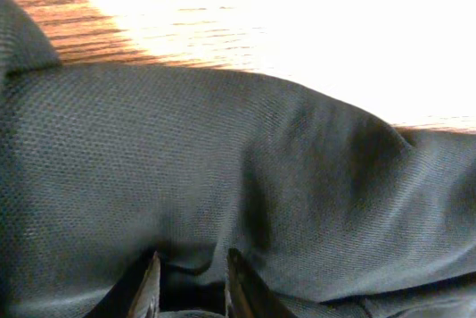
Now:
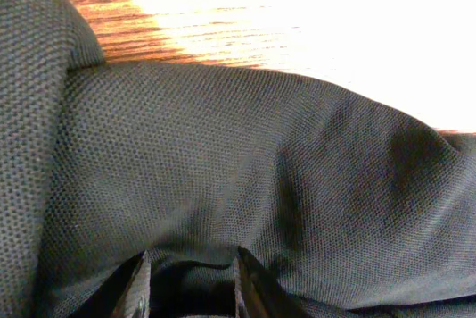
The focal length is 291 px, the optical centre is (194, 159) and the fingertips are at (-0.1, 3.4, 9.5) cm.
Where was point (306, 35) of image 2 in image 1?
[268, 35]
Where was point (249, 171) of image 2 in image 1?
[215, 171]
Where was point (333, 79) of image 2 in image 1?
[296, 79]
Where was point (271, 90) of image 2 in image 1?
[231, 88]
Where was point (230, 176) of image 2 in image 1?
[195, 176]
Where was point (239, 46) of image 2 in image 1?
[201, 47]
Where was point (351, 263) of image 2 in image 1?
[316, 257]
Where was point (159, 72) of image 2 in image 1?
[112, 73]
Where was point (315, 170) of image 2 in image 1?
[279, 167]
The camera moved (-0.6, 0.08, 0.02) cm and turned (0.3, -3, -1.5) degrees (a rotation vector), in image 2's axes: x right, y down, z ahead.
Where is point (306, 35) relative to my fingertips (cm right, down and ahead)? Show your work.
In image 1: (268, 35)
Lens distortion: small
Corrected for the turn = (268, 35) rotated by (-0.3, 3, 1.5) degrees = (288, 37)
Shift in x = 288 - 306 = -18 px
Pixels from centre = 288 - 194 = 94 px
Depth = (focal length * move right - pixels from centre * move ahead) / shift = (291 * (-0.6) - 94 * 0.02) / (-18) = (-174.6 - 1.88) / (-18) = -176.48 / (-18) = 9.8 cm
Right of the camera = (x - centre x) * depth / focal length = (306 - 194) * 9.8 / 291 = 3.8 cm
Down from the camera = (y - centre y) * depth / focal length = (35 - 159) * 9.8 / 291 = -4.2 cm
From the fingertips = (right, down, depth) - fingertips = (3.8, -4.2, 9.8) - (-0.1, 3.4, 9.5) = (3.9, -7.6, 0.3) cm
Would the fingertips close on that exact spot? no
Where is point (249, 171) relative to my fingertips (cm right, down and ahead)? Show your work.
In image 1: (215, 171)
Lens distortion: small
Corrected for the turn = (215, 171) rotated by (-0.3, 3, 1.5) degrees = (230, 173)
Shift in x = 230 - 249 = -19 px
Pixels from centre = 230 - 194 = 36 px
Depth = (focal length * move right - pixels from centre * move ahead) / shift = (291 * (-0.6) - 36 * 0.02) / (-19) = (-174.6 - 0.72) / (-19) = -175.32 / (-19) = 9.2 cm
Right of the camera = (x - centre x) * depth / focal length = (249 - 194) * 9.2 / 291 = 1.7 cm
Down from the camera = (y - centre y) * depth / focal length = (171 - 159) * 9.2 / 291 = 0.4 cm
From the fingertips = (right, down, depth) - fingertips = (1.7, 0.4, 9.2) - (-0.1, 3.4, 9.5) = (1.8, -3.0, -0.3) cm
Would the fingertips close on that exact spot? no
